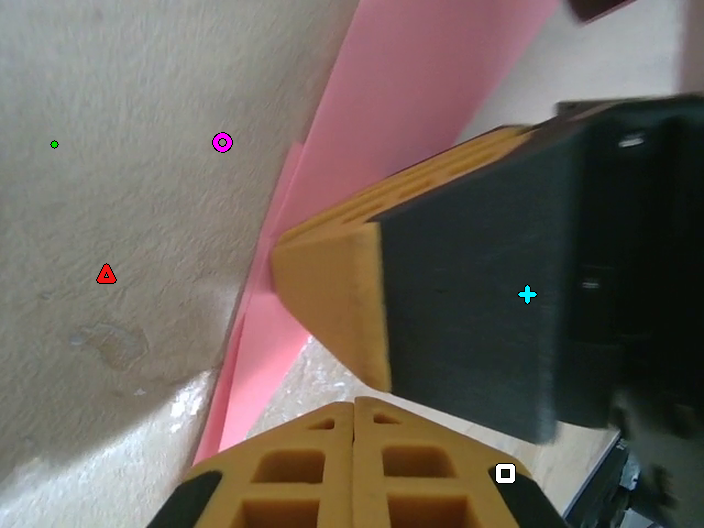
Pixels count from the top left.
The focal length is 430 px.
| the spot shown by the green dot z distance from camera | 3.0 inches |
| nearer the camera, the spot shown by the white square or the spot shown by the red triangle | The spot shown by the white square |
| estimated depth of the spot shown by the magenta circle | 3.8 inches |
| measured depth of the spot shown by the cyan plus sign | 2.9 inches |
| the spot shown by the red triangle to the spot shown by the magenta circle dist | 1.5 inches |
